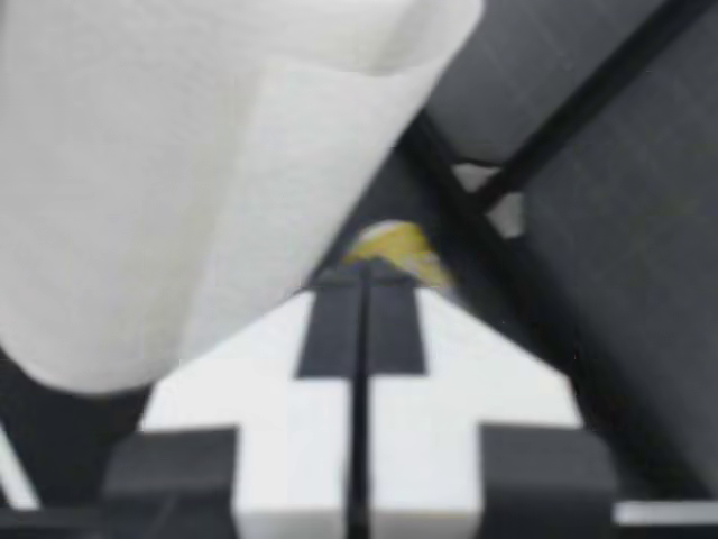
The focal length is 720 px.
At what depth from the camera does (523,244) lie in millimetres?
652

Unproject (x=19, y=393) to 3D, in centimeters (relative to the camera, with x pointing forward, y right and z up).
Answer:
(41.5, -19.5, -6.6)

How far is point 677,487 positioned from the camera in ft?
2.035

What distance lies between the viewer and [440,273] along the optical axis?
0.514m

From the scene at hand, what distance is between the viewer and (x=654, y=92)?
0.525 meters

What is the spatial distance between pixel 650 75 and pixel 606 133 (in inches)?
2.17

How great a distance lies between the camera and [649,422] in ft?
1.993

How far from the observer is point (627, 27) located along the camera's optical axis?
1.731 feet

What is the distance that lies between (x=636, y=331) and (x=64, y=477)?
1.466ft

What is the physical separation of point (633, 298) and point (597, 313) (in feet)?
0.133

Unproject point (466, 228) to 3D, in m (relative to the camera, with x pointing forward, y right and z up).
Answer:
(0.676, 0.104, 0.049)

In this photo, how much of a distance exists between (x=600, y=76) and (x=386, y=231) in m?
0.210

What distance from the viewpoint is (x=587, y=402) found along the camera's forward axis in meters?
0.629

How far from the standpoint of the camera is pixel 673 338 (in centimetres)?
57.1

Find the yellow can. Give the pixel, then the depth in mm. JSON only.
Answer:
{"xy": [388, 244], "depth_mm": 502}
